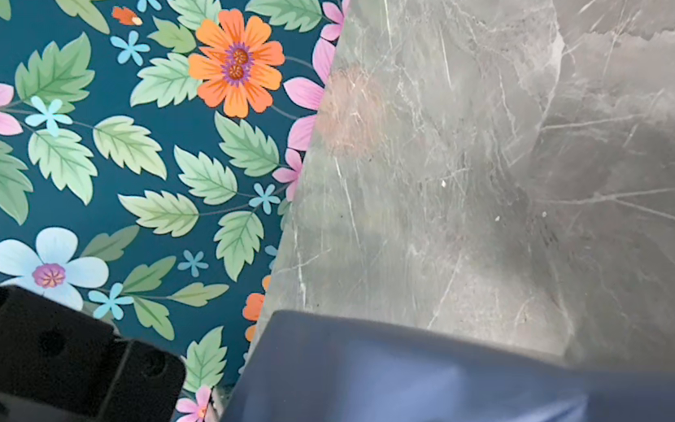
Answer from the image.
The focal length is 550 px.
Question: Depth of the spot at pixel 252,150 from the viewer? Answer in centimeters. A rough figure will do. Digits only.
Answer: 72

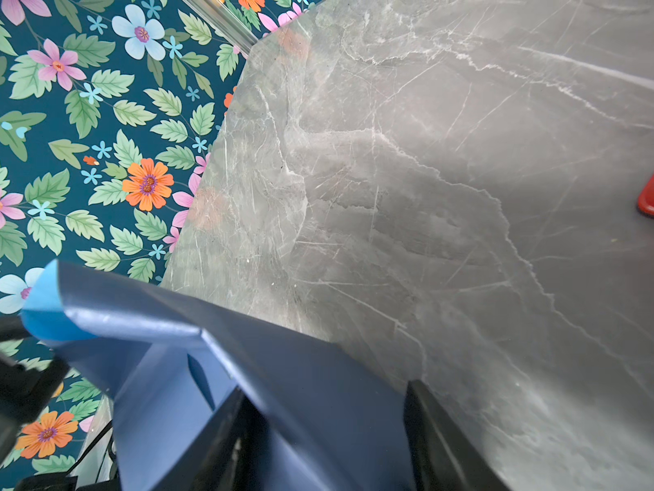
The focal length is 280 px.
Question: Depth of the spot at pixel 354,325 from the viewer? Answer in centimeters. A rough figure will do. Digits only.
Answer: 23

